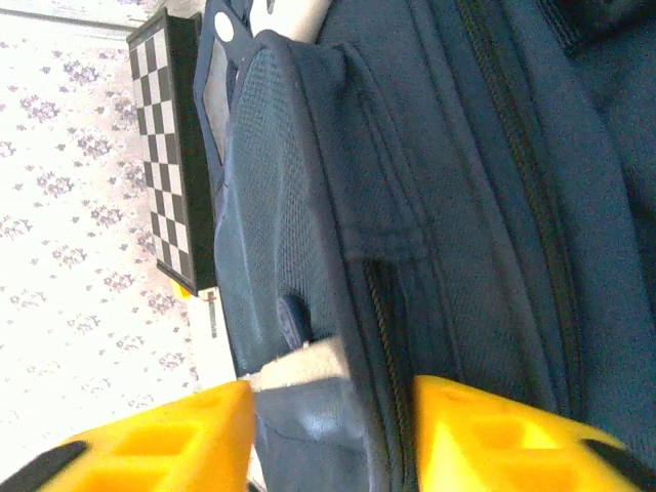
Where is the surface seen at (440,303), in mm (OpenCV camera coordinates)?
(26, 13, 94)

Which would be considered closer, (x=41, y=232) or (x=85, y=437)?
(x=85, y=437)

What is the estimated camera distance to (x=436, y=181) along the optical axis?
96mm

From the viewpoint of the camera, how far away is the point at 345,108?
0.097m

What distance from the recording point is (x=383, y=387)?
8.3 centimetres

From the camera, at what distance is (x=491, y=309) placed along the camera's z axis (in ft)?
0.298

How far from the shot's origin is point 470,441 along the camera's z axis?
0.063m

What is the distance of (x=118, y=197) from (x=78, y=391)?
13.20 inches

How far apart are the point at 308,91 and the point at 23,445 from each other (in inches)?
31.44

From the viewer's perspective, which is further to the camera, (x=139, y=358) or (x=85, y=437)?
(x=139, y=358)

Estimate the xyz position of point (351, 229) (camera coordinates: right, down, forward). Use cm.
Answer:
(0.5, -0.4, 8.7)

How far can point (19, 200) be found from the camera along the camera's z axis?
600 mm

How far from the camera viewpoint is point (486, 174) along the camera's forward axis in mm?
92

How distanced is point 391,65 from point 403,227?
0.042 meters

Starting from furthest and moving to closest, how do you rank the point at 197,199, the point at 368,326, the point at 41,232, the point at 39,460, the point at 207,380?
1. the point at 207,380
2. the point at 41,232
3. the point at 197,199
4. the point at 368,326
5. the point at 39,460

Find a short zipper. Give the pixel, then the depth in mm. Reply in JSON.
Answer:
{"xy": [384, 338], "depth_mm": 86}

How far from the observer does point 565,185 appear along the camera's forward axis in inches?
3.85

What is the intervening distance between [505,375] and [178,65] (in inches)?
20.12
